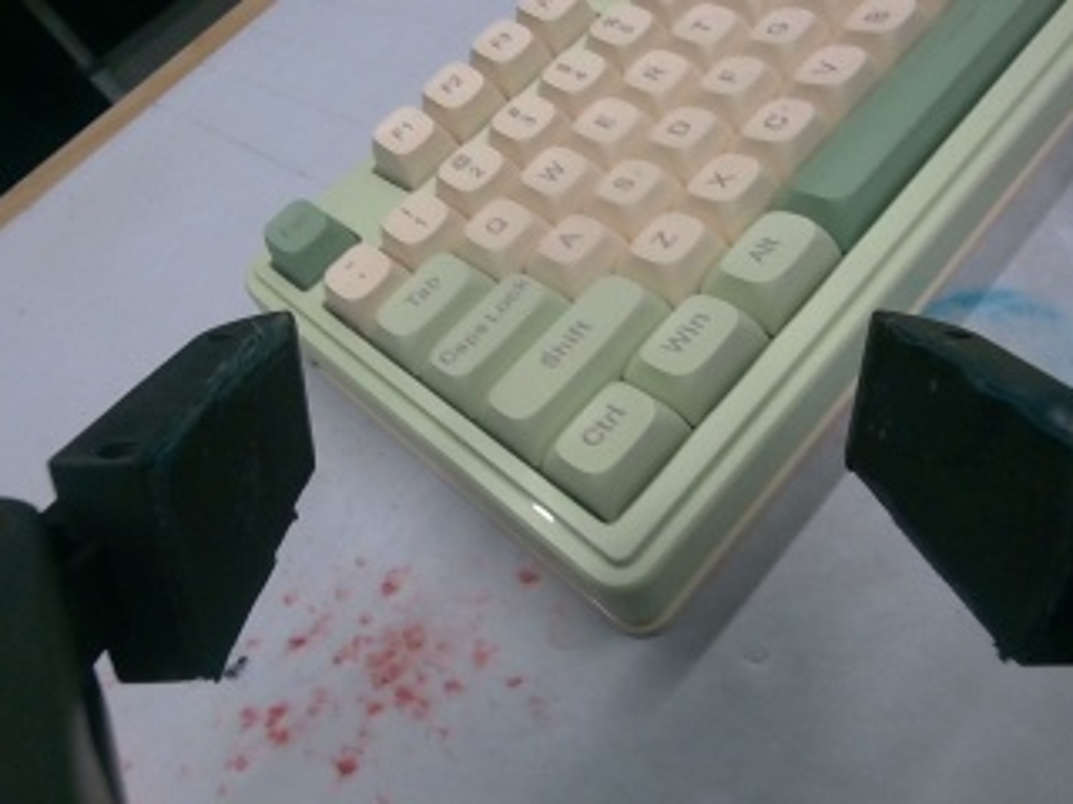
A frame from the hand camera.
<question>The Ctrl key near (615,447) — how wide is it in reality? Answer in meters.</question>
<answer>0.022 m.</answer>
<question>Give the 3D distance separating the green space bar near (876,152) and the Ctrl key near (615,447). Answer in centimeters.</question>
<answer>8.0 cm.</answer>
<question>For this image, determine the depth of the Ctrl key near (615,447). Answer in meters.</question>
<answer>0.124 m.</answer>
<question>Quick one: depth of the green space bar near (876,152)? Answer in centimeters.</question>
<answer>14.2 cm.</answer>
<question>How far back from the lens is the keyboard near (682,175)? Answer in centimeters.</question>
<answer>16.0 cm.</answer>
